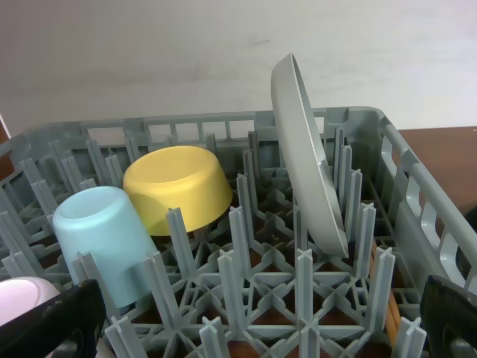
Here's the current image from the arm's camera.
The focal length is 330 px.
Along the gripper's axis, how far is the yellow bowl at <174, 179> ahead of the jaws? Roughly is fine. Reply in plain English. The forward offset of the yellow bowl at <174, 179> from the gripper's fingertips along the gripper's pointing direction is 21 cm.
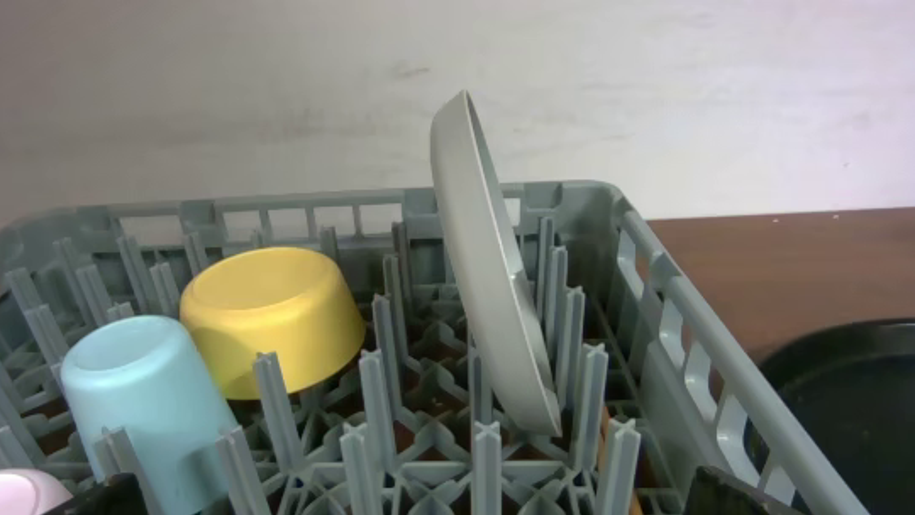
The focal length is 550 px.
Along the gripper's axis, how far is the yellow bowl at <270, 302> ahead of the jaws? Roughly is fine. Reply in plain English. The forward offset of the yellow bowl at <270, 302> from the gripper's fingertips along the gripper's pointing direction is 21 cm.
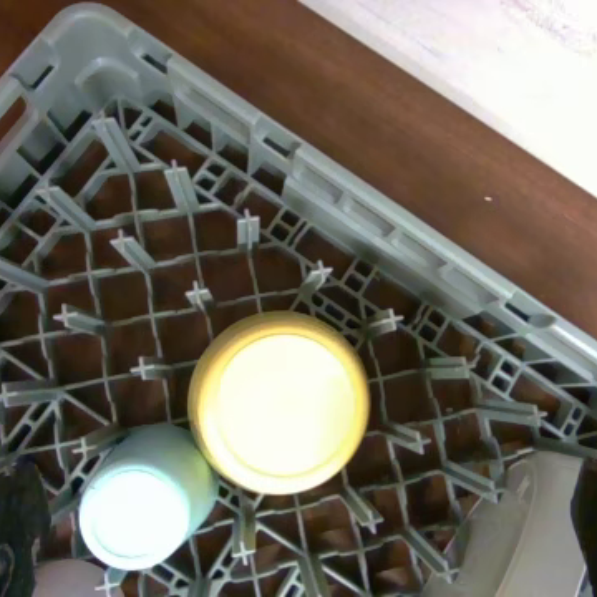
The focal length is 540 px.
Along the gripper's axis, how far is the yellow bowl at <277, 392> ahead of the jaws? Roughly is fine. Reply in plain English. The forward offset of the yellow bowl at <277, 392> from the gripper's fingertips along the gripper's pointing direction is 19 cm.
